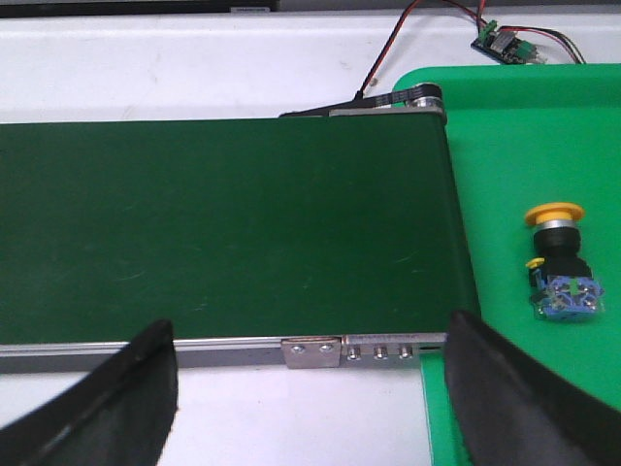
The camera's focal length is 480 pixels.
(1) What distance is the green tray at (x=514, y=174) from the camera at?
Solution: The green tray at (x=514, y=174) sits about 0.374 meters away.
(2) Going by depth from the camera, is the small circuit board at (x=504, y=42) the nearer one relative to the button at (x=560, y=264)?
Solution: no
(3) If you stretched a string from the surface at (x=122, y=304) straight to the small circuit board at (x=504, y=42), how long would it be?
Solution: Approximately 0.378 meters.
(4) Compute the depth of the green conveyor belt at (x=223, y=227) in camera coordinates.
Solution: I'd estimate 0.282 meters.
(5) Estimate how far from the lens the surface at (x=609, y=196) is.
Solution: The depth is 0.365 meters.
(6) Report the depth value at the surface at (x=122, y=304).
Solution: Estimated at 0.261 meters.
